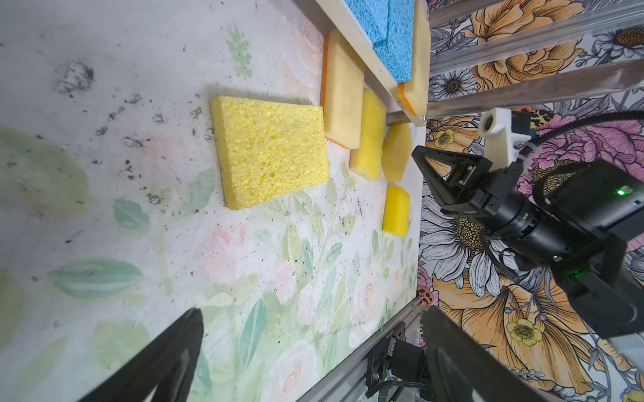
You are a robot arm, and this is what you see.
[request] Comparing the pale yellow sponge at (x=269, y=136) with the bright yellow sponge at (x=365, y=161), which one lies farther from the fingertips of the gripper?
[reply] The bright yellow sponge
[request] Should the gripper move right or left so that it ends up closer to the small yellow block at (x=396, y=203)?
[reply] Right
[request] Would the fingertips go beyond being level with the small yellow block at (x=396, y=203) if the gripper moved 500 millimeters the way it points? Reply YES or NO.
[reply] YES
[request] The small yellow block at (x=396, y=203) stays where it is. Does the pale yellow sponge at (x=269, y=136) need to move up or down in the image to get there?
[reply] Down
